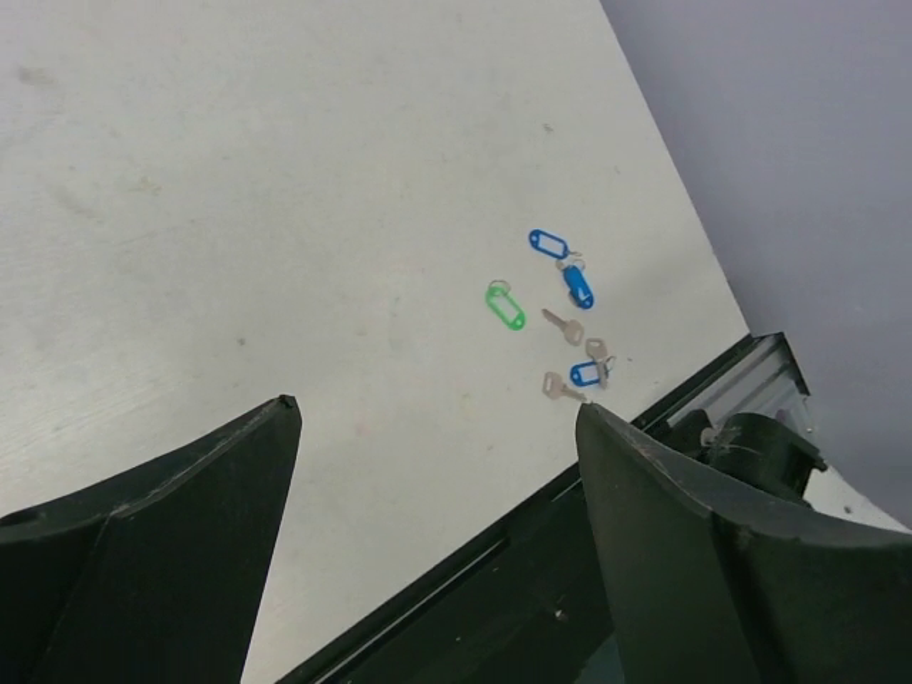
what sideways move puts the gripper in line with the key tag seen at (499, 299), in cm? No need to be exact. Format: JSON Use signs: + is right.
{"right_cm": 4}
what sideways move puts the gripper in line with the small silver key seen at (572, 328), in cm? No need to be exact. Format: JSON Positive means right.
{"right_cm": 12}
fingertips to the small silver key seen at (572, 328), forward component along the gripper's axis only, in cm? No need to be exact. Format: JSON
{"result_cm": 29}
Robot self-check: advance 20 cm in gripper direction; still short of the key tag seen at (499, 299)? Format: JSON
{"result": true}
